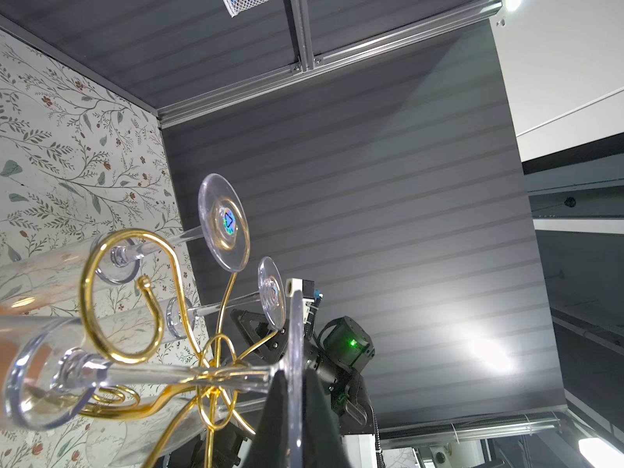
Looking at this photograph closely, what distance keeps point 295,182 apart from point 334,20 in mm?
369

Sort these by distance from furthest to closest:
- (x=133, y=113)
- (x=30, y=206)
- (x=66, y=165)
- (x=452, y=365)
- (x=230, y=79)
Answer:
(x=452, y=365) → (x=230, y=79) → (x=133, y=113) → (x=66, y=165) → (x=30, y=206)

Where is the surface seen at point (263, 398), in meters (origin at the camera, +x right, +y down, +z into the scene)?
(-0.141, 0.446, 0.749)

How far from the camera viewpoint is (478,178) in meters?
0.734

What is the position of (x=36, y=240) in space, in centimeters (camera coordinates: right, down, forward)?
(-40.0, 0.9, 35.1)

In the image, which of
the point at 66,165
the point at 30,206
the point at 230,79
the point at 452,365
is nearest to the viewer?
the point at 30,206

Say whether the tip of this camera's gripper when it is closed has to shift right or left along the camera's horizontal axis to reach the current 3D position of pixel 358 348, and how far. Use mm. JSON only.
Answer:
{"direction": "right", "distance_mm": 82}

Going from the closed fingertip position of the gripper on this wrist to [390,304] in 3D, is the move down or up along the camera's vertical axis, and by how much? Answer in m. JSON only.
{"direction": "down", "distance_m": 0.138}

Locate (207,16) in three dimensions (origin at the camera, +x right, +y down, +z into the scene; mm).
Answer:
(-206, -397, 501)

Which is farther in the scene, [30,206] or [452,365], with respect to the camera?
[452,365]

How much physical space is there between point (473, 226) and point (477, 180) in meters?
0.113

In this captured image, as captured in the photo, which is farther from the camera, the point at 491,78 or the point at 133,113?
the point at 491,78

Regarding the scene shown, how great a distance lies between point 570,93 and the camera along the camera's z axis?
1.794 metres

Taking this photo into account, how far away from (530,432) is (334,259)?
67.5 cm

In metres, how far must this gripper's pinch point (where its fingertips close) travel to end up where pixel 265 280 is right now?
0.167

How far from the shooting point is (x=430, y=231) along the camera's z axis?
750mm

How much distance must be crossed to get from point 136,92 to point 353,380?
2.654ft

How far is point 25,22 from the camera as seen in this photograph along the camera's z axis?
40.8 cm

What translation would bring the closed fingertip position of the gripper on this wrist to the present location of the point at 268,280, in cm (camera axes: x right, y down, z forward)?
(-3.8, -0.6, 17.3)

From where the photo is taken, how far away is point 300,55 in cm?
68.1

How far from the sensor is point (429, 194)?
0.745m

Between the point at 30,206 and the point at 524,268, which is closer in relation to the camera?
the point at 30,206

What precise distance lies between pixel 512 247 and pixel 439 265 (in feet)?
0.615

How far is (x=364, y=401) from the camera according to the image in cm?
43.6

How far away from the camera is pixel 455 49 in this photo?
0.724 m

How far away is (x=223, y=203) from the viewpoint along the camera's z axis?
0.195 metres

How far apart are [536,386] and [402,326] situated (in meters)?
0.381
